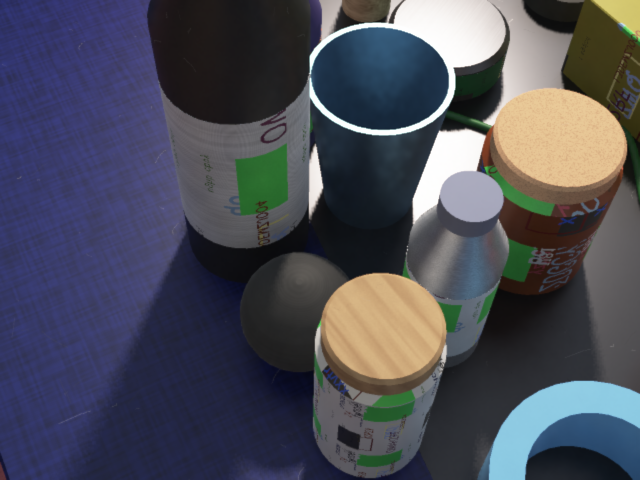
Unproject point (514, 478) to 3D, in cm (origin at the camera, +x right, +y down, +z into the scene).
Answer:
(9.5, 11.7, 45.2)

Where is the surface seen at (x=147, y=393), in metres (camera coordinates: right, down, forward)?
(-0.098, 0.087, 0.525)

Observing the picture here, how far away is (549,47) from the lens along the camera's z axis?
2.219ft

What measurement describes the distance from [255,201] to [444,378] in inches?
5.96

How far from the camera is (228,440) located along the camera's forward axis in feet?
1.67

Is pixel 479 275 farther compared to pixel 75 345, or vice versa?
pixel 75 345

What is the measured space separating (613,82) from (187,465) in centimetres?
37.4

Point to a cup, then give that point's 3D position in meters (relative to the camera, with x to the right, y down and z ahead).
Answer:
(376, 97), at (0.035, -0.089, 0.573)

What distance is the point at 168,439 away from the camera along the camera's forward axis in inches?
20.08

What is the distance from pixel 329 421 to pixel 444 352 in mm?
71

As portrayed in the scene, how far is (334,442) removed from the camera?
470 mm

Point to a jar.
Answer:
(552,183)

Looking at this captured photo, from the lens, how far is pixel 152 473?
50.0 centimetres

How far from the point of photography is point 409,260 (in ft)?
1.55

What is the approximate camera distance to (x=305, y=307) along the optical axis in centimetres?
48.4

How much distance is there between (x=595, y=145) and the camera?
0.49 m

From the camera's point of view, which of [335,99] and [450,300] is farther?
[335,99]

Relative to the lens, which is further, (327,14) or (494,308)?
(327,14)

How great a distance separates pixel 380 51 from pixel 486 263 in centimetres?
16.1
